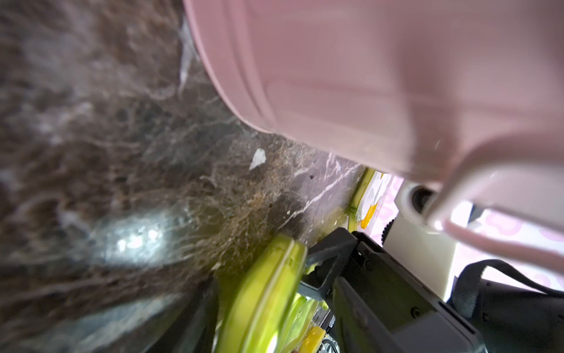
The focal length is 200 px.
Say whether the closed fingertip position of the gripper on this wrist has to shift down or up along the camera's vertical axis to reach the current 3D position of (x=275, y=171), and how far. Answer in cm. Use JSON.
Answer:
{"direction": "up", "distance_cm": 5.3}

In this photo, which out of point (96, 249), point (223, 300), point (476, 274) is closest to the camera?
point (96, 249)

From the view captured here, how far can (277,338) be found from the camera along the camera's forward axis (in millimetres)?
108

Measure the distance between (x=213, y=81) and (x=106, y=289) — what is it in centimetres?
6.6

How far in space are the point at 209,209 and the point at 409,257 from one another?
0.526 feet

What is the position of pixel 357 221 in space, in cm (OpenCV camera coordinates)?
(12.7, 6.6, 30.5)

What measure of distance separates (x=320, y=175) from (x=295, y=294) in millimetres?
81

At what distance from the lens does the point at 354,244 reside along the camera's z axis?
17.1cm

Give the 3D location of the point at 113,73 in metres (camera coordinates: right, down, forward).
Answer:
(-0.035, -0.021, 0.043)

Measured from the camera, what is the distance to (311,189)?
153mm

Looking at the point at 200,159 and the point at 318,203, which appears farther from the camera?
the point at 318,203

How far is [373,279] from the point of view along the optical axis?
159 millimetres

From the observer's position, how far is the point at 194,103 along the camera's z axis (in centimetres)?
5.9

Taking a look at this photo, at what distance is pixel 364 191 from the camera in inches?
10.66

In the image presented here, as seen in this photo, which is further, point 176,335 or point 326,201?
point 326,201

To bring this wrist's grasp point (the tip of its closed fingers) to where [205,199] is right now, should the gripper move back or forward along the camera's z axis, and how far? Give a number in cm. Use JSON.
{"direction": "back", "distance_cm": 2.0}

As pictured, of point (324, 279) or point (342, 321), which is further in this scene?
point (324, 279)

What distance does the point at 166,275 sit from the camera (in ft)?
0.240

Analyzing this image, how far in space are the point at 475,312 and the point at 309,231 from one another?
144 millimetres

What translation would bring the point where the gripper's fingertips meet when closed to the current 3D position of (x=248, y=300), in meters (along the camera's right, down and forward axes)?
(-0.013, 0.008, 0.004)

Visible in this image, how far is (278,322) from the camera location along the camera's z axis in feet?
0.347

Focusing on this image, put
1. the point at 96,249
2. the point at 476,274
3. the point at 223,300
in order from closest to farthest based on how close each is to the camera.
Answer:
the point at 96,249
the point at 223,300
the point at 476,274

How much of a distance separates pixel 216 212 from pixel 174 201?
0.79 inches

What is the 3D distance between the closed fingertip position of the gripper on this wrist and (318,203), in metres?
0.093

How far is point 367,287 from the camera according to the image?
0.162 m

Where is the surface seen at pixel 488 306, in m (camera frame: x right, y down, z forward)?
(0.169, 0.097, 0.156)

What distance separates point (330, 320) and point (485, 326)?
0.486m
